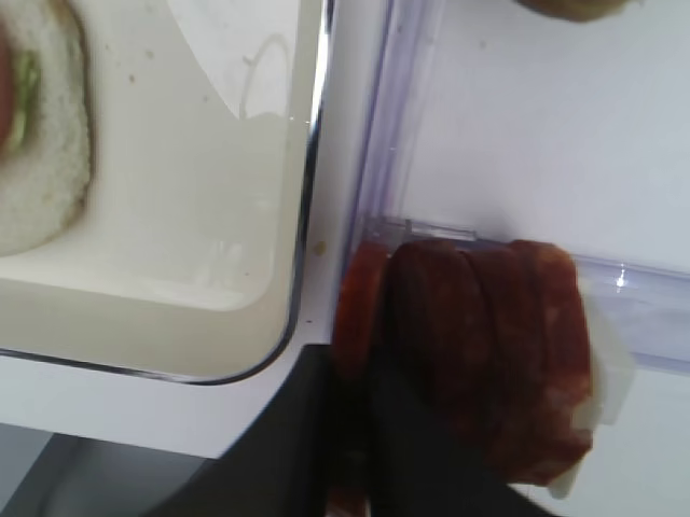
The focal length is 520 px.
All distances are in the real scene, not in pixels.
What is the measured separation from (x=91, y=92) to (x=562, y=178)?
133 millimetres

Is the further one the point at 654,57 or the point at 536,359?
the point at 654,57

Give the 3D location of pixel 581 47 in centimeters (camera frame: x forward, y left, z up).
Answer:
(13.6, -6.0, 5.0)

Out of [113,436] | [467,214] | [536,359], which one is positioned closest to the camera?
[536,359]

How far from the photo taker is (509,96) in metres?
0.142

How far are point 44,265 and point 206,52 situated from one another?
0.293 ft

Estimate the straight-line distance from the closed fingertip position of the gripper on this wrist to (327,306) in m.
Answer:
0.057

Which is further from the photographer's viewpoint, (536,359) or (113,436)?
(113,436)

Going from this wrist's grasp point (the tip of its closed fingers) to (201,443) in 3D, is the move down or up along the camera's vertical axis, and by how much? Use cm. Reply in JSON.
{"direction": "down", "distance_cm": 4.5}

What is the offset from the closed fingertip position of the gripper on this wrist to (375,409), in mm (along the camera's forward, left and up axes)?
(-28, -5, 4)

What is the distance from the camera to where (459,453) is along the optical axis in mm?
77

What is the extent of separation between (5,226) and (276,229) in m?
0.075

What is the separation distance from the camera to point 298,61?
140 millimetres

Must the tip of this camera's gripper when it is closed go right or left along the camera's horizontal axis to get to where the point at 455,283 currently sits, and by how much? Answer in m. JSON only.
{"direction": "right", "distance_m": 0.024}

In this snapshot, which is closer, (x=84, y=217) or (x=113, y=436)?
(x=84, y=217)

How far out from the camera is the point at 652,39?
134 millimetres

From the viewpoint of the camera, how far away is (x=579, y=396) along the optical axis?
107 mm

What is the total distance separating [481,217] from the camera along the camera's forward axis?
0.157m

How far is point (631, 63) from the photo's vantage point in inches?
5.37

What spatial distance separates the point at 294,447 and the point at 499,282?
0.207 ft

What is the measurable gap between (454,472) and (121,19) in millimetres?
133

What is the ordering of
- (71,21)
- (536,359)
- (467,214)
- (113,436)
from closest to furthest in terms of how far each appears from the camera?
(536,359) < (71,21) < (467,214) < (113,436)

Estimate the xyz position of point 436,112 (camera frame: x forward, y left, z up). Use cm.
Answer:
(14.5, -2.4, 3.6)

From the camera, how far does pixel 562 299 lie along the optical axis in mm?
114

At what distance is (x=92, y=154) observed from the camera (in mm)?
153

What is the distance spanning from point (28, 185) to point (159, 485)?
1.049 ft

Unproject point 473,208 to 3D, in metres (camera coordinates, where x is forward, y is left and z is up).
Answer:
(0.156, -0.037, 0.010)
